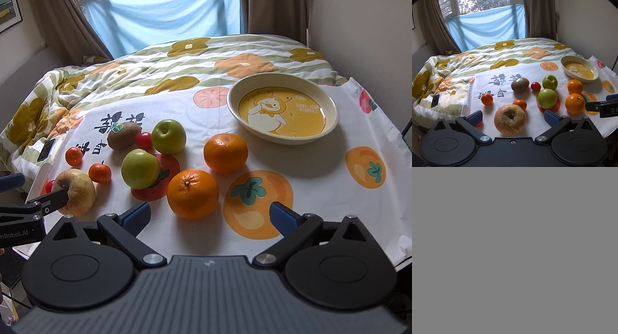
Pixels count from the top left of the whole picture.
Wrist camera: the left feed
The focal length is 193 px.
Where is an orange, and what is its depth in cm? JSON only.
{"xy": [192, 194], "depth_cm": 19.6}
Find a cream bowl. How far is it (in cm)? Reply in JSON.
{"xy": [332, 126], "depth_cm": 24.2}
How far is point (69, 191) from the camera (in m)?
0.21
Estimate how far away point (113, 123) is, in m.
0.37
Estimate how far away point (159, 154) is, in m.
0.30
